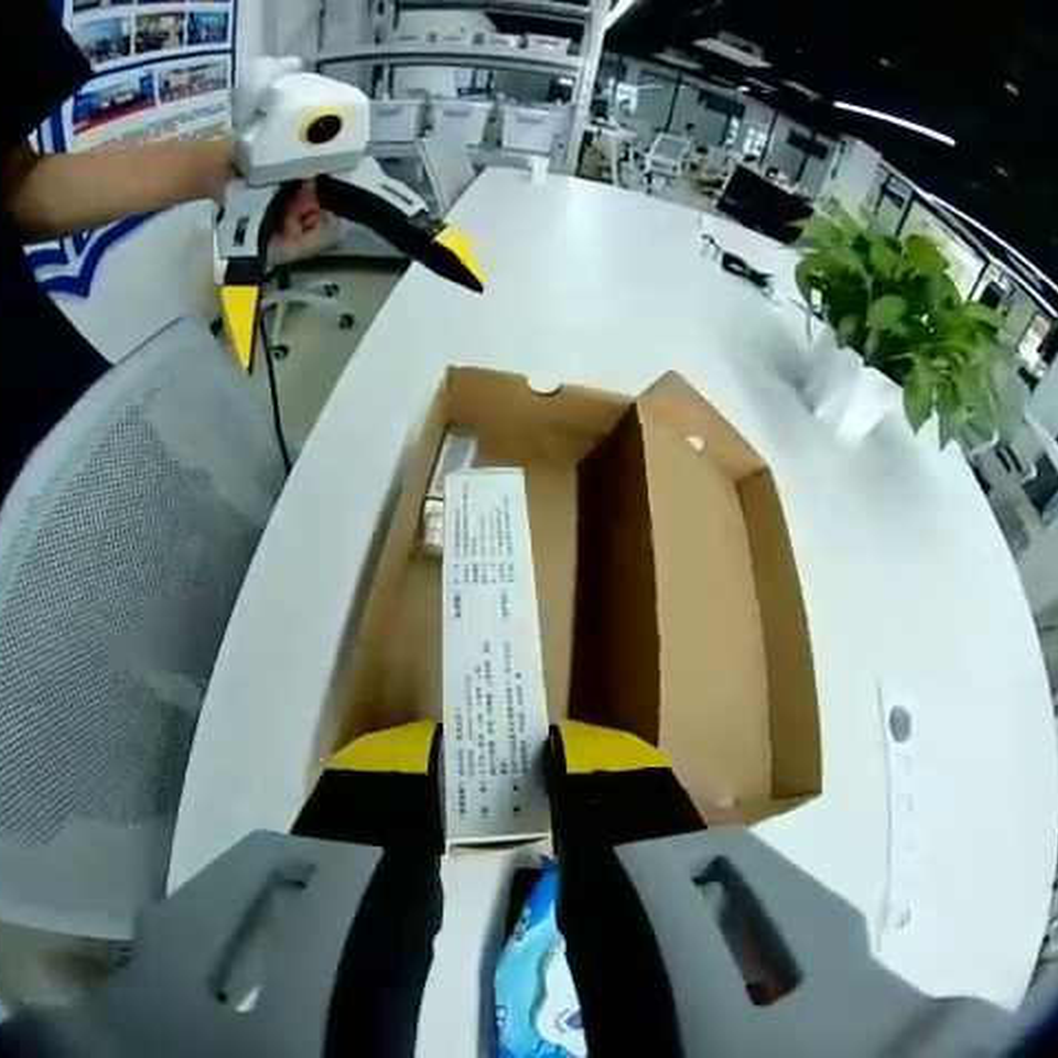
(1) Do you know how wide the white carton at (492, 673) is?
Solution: 27 millimetres wide.
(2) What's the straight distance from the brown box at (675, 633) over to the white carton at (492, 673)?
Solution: Somewhere around 163 millimetres.
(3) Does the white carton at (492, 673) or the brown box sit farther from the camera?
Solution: The brown box is farther.
